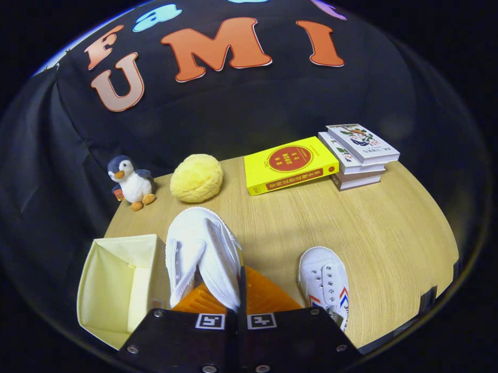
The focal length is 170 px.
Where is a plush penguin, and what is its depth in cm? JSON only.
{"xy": [132, 182], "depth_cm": 51.7}
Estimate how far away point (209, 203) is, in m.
0.497
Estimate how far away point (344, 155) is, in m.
0.408
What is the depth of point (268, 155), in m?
0.520
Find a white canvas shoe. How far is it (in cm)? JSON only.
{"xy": [202, 254], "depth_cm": 11.6}
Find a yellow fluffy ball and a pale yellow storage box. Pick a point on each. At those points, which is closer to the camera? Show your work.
Yellow fluffy ball: pixel (197, 178), depth ≈ 44.7 cm
Pale yellow storage box: pixel (116, 283), depth ≈ 27.3 cm
Comparison: 27.3 < 44.7
Answer: pale yellow storage box
